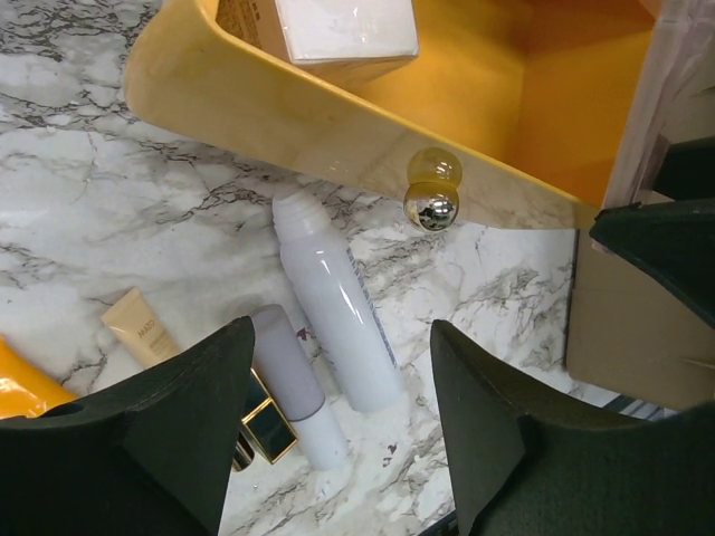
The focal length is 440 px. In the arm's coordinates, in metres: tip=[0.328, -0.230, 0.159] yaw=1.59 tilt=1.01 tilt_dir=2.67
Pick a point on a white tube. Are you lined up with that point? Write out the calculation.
White tube: at (316, 257)
Going straight down, the gripper lands at: (204, 298)
Error right in the picture: about 0.055 m
Error up in the picture: about 0.025 m
Picture right, in the arm's axes = (cos(yaw), sin(yaw)) = (cos(1.59), sin(1.59)) = (-0.019, 1.000)
Picture up, in the arm's axes = (-sin(yaw), cos(yaw)) = (-1.000, -0.019)
Move = error right * picture right + error up * picture up = 0.055 * (-0.019, 1.000) + 0.025 * (-1.000, -0.019) = (-0.026, 0.055) m
Goal = tip + move = (0.328, -0.230) + (-0.026, 0.055) = (0.302, -0.175) m
Length of the move = sqrt((-0.026)^2 + 0.055^2) = 0.061 m
Lined up (within 0.02 m)? 0.061 >= 0.02, so no
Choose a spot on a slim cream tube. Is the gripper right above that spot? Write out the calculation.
Slim cream tube: at (130, 318)
Going straight down, the gripper lands at: (204, 298)
Error right in the picture: about -0.043 m
Error up in the picture: about -0.008 m
Picture right, in the arm's axes = (cos(yaw), sin(yaw)) = (cos(1.59), sin(1.59)) = (-0.019, 1.000)
Picture up, in the arm's axes = (-sin(yaw), cos(yaw)) = (-1.000, -0.019)
Move = error right * picture right + error up * picture up = -0.043 * (-0.019, 1.000) + (-0.008) * (-1.000, -0.019) = (0.009, -0.043) m
Goal = tip + move = (0.328, -0.230) + (0.009, -0.043) = (0.337, -0.273) m
Length of the move = sqrt(0.009^2 + (-0.043)^2) = 0.044 m
Lined up (within 0.02 m)? 0.044 >= 0.02, so no
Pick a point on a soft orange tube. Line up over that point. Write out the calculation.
Soft orange tube: at (30, 393)
Going straight down, the gripper lands at: (204, 298)
Error right in the picture: about -0.086 m
Error up in the picture: about -0.039 m
Picture right, in the arm's axes = (cos(yaw), sin(yaw)) = (cos(1.59), sin(1.59)) = (-0.019, 1.000)
Picture up, in the arm's axes = (-sin(yaw), cos(yaw)) = (-1.000, -0.019)
Move = error right * picture right + error up * picture up = -0.086 * (-0.019, 1.000) + (-0.039) * (-1.000, -0.019) = (0.041, -0.085) m
Goal = tip + move = (0.328, -0.230) + (0.041, -0.085) = (0.369, -0.315) m
Length of the move = sqrt(0.041^2 + (-0.085)^2) = 0.094 m
Already lined up (within 0.02 m)? 0.094 >= 0.02, so no
